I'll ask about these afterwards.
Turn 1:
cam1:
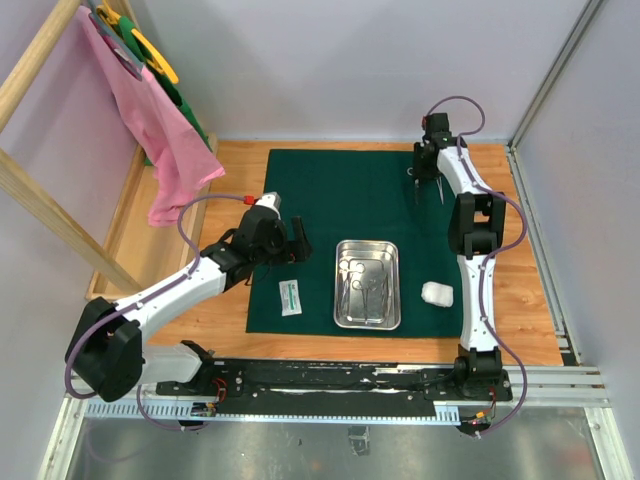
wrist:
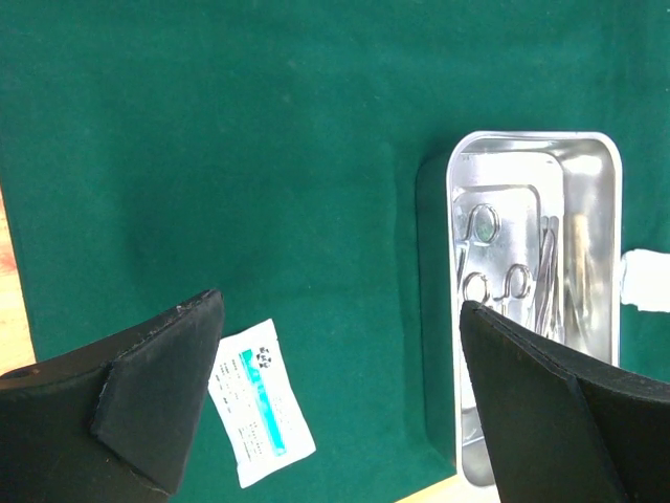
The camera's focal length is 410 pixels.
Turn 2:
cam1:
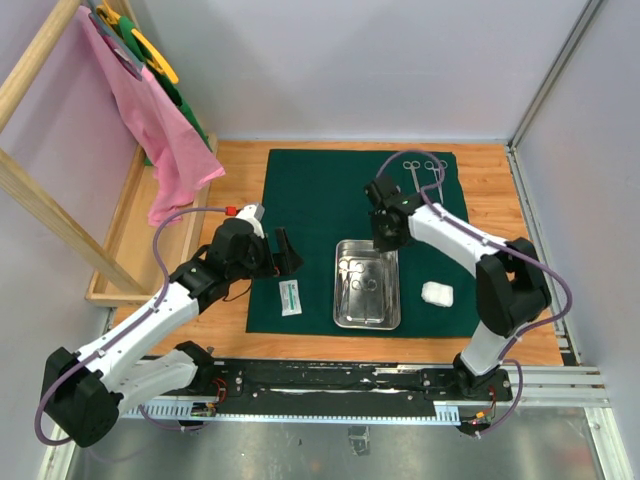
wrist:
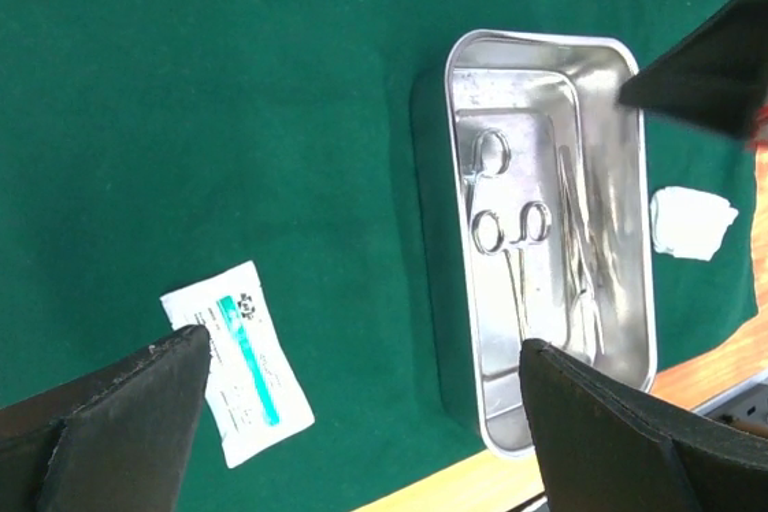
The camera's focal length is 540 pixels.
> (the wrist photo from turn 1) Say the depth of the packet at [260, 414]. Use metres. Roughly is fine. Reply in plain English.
Roughly 0.25 meters from the viewpoint.
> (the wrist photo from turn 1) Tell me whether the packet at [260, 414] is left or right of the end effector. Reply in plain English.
Left, no doubt.
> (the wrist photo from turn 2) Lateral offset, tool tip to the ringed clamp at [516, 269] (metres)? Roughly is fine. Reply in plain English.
0.10 meters right, roughly.
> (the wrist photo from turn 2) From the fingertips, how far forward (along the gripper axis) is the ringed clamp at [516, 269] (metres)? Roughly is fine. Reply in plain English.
That'd be 0.15 meters.
